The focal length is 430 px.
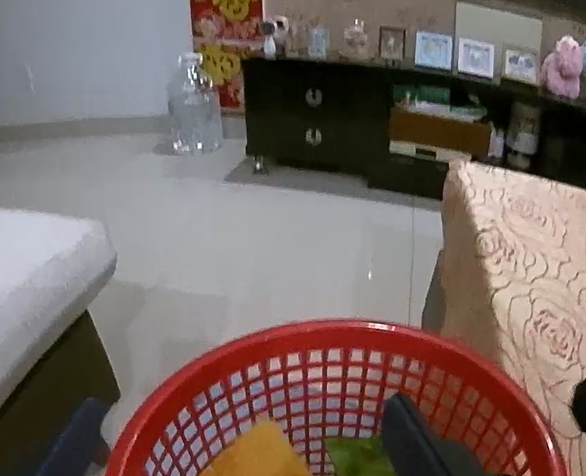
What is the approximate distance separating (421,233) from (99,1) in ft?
6.068

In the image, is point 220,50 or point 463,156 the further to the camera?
point 220,50

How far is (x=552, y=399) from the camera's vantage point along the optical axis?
267 millimetres

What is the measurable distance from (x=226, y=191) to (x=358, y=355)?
4.150 feet

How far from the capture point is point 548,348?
0.314 meters

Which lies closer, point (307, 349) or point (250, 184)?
point (307, 349)

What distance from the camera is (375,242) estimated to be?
1.205 metres

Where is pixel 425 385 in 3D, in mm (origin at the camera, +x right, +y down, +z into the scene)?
(82, 86, 240)

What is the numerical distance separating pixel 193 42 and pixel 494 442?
1.976 m

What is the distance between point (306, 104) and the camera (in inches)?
55.55

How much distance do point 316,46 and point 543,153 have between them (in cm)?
89.4

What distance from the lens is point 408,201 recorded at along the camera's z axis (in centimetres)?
143.1

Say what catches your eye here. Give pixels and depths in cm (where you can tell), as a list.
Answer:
- clear water jug (194,104)
- red mesh basket (377,334)
- green wrapper (360,464)
- dark TV cabinet (377,125): 140.6 cm

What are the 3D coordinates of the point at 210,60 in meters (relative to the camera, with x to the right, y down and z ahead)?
(-0.350, -0.816, 1.819)

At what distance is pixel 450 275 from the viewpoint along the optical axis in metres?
0.544

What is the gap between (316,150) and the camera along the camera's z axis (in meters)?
1.484

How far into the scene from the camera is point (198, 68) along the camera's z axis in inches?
68.22

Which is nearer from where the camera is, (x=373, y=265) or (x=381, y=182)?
(x=373, y=265)
